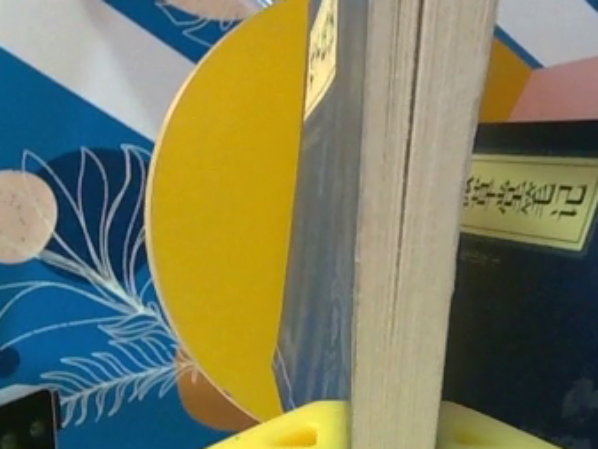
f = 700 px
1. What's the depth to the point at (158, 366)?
Approximately 88.4 centimeters.
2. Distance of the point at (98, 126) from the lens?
Approximately 83.8 centimeters.
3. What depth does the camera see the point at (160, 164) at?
Approximately 26.5 centimeters.
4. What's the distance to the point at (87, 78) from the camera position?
Approximately 83.0 centimeters.
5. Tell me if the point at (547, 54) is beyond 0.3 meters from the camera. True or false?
True.
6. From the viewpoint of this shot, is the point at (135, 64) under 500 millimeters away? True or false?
False.
